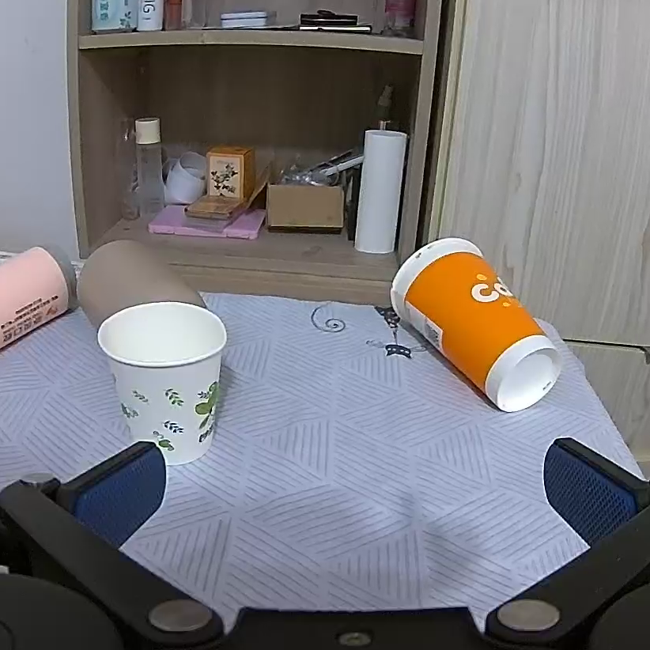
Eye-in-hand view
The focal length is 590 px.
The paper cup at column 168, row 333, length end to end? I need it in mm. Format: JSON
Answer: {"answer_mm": 97}
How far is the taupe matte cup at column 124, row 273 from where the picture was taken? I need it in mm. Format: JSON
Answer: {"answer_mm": 399}
